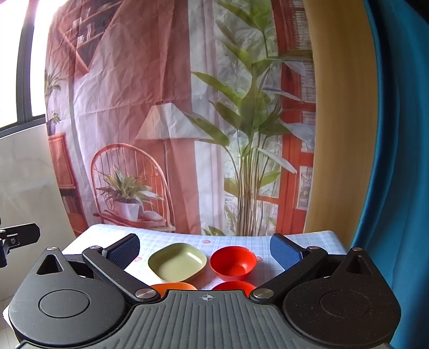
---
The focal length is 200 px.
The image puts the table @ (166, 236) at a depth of 0.695 metres.
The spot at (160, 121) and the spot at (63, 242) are 1.163 metres apart.
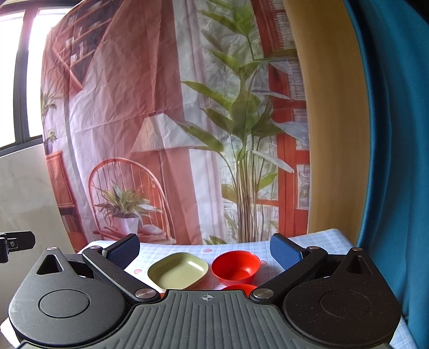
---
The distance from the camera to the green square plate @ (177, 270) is 0.538 metres.
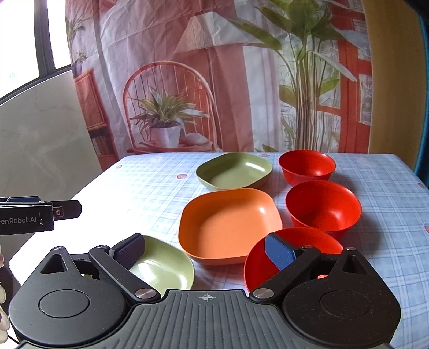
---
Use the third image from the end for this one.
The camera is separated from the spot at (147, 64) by 0.595 metres.
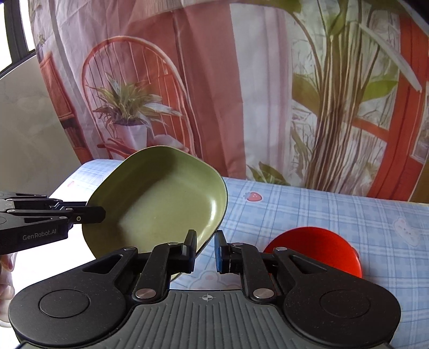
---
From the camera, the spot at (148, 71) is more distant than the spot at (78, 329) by 0.353 metres.
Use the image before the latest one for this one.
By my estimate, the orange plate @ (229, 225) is 0.326 metres from the camera.
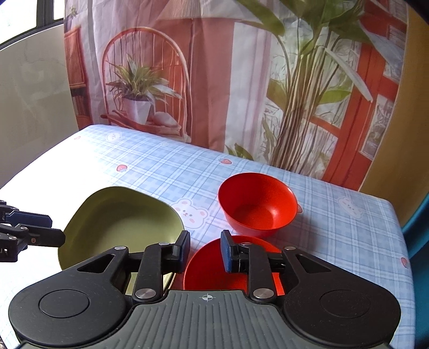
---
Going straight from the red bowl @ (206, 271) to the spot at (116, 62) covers 0.707 metres.
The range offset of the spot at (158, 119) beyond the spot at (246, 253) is 0.532 metres.
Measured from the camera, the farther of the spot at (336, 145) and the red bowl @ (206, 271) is the spot at (336, 145).
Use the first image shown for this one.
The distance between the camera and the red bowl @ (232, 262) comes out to 0.533 metres.
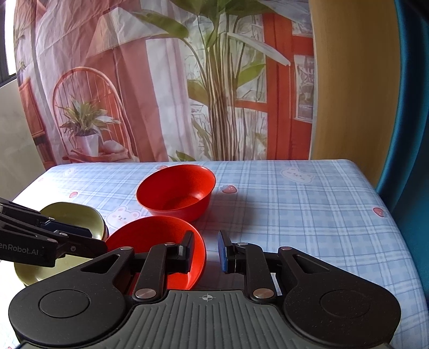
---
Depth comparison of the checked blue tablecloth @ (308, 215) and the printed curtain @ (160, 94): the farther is the printed curtain.
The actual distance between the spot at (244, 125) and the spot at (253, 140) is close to 0.043 metres.
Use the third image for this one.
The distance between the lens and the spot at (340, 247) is 0.183 metres.
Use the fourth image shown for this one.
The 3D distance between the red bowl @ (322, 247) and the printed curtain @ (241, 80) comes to 0.301 metres.
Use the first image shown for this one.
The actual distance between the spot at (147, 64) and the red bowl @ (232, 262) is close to 0.708 metres.
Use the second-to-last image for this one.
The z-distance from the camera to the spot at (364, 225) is 0.300 metres.
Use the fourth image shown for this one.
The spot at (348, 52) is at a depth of 0.193 metres.
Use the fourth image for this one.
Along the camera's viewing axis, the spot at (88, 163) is 0.545 metres out.
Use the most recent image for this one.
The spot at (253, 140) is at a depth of 0.476 metres.
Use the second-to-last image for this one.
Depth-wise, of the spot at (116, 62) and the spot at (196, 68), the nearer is the spot at (196, 68).
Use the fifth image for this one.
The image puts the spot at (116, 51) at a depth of 0.530 metres.
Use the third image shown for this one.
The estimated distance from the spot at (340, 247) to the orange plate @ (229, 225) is 0.183 metres.
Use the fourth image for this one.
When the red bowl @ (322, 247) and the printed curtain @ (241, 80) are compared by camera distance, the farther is the printed curtain.
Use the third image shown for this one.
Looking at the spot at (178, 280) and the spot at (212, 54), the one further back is the spot at (212, 54).
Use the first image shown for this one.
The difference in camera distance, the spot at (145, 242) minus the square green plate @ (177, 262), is 0.099 metres.
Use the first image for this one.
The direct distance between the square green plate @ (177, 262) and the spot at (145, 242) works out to 0.164 metres.
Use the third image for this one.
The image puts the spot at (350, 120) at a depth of 0.461 metres.
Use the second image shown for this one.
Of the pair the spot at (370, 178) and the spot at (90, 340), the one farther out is the spot at (370, 178).
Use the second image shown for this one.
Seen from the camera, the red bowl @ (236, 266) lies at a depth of 0.504 metres.
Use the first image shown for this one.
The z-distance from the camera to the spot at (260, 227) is 0.715 metres.
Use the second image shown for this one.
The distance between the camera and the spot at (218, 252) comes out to 0.611 metres.
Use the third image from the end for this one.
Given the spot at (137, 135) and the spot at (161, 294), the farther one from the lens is the spot at (137, 135).
